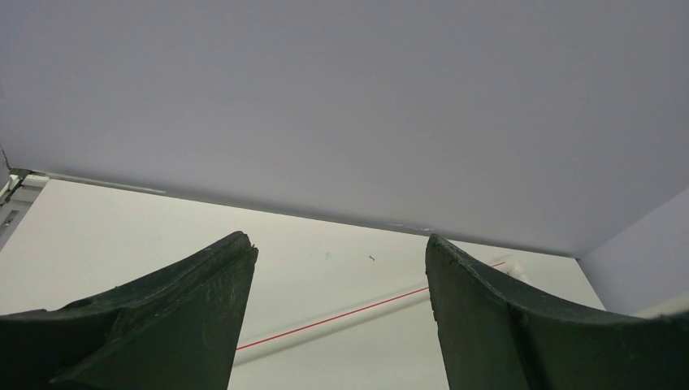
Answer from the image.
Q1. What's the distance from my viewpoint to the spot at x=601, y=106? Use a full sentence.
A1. The spot at x=601, y=106 is at a depth of 51.1 cm.

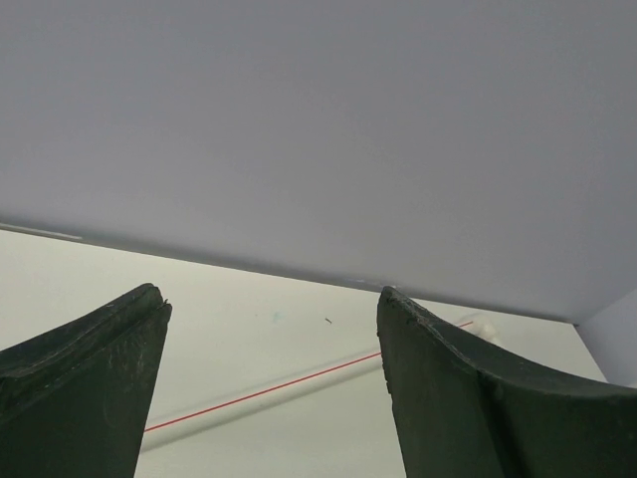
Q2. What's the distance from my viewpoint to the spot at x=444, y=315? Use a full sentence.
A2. The spot at x=444, y=315 is at a depth of 73.4 cm.

